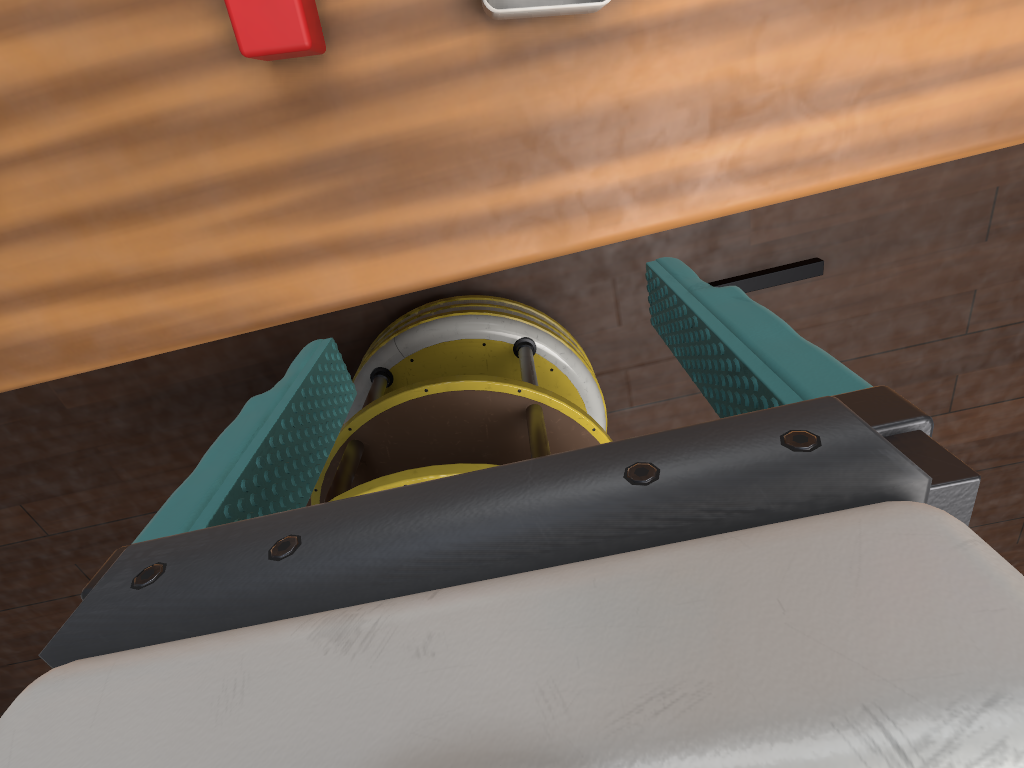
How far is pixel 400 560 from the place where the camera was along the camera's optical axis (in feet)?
0.21

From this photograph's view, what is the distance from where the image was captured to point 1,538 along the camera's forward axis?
148.8cm

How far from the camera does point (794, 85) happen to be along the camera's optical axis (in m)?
0.36

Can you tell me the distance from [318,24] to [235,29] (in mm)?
50

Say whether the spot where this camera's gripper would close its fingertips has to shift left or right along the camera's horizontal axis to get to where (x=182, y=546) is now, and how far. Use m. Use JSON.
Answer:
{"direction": "left", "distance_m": 0.043}

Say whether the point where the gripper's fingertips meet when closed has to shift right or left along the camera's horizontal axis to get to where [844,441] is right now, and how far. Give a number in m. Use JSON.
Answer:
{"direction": "right", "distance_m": 0.048}

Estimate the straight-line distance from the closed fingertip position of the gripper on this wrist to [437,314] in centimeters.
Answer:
88.5

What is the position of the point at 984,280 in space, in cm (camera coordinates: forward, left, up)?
(123.2, -112.6, 24.7)

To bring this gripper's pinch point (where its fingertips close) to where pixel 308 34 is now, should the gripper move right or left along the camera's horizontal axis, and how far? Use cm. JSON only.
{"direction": "left", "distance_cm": 11.4}

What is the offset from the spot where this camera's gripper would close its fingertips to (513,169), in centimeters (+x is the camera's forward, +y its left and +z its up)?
(19.6, -0.8, 13.9)

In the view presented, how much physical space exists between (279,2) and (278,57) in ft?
0.12

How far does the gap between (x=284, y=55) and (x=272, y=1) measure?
2.9 cm

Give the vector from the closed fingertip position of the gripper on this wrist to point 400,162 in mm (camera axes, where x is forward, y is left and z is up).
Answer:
(191, 74, 142)

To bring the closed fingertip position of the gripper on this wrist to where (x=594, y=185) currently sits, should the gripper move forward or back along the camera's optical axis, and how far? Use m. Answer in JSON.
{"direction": "forward", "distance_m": 0.204}

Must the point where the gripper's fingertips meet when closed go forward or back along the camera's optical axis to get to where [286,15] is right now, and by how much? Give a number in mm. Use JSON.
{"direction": "forward", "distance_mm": 115}

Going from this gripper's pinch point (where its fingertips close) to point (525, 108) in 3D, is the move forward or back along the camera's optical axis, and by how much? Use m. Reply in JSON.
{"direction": "forward", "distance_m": 0.177}

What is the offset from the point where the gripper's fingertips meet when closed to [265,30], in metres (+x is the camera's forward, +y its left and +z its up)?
(0.118, 0.138, 0.188)

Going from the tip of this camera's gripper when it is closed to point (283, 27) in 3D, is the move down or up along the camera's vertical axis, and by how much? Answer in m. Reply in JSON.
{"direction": "up", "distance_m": 0.190}

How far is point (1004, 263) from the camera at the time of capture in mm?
1214

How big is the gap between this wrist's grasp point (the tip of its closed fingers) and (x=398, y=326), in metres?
0.95
